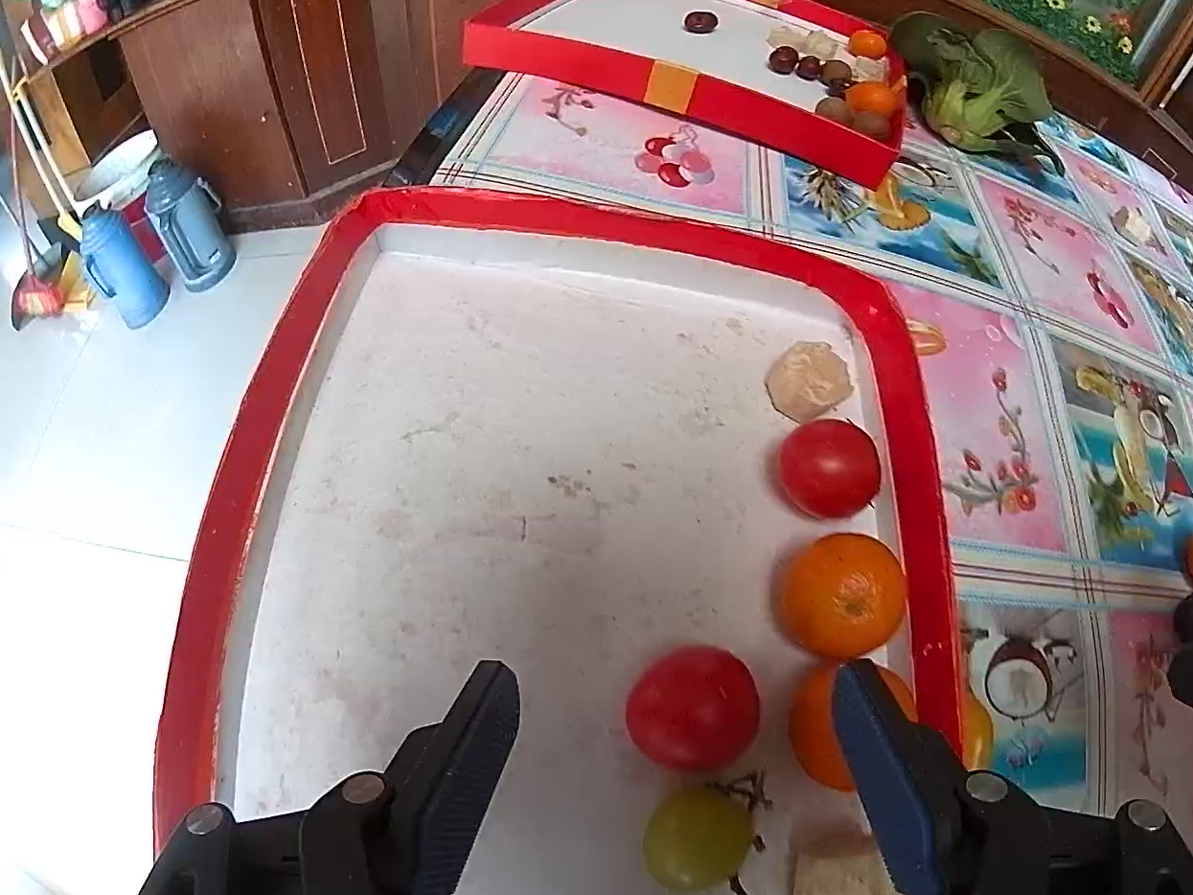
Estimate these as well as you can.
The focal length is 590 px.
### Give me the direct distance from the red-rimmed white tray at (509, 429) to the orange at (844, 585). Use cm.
10.7

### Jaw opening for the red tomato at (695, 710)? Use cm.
3.2

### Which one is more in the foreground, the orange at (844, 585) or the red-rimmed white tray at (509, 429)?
orange

